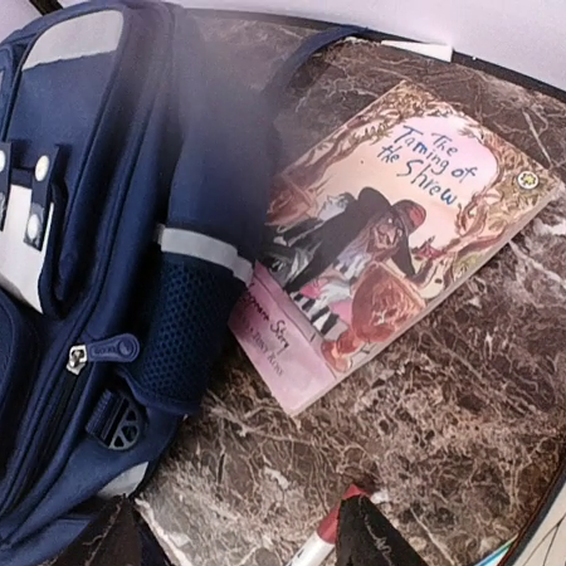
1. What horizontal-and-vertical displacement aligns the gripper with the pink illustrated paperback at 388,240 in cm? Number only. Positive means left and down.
(-7.9, -2.3)
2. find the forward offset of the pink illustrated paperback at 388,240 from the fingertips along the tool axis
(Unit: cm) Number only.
14.9
